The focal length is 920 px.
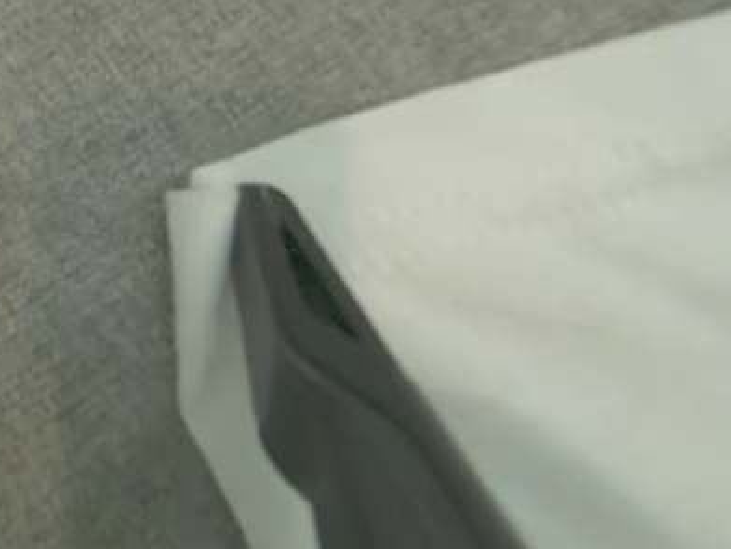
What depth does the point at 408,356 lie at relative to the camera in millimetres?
104

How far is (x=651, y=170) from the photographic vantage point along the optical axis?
0.376ft

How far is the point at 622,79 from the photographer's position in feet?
0.37

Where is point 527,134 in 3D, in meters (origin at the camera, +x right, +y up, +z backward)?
(0.017, 0.016, -0.110)

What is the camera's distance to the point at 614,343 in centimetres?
11.1

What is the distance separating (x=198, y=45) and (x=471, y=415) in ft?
0.16

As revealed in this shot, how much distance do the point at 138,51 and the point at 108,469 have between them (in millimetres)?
47

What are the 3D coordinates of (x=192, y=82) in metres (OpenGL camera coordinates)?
(-0.019, 0.022, -0.102)

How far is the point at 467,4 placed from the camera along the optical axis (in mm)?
112

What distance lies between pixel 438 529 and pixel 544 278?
0.143 ft

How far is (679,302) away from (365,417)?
0.05m

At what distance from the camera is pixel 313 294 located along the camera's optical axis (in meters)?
0.09

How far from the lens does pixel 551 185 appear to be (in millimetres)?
110

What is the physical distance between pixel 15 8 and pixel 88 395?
45 mm

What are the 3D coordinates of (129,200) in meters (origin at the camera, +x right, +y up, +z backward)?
(-0.025, 0.008, -0.099)

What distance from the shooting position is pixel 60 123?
0.10 meters

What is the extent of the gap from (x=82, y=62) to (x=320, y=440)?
0.164ft

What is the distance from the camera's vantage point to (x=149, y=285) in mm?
98
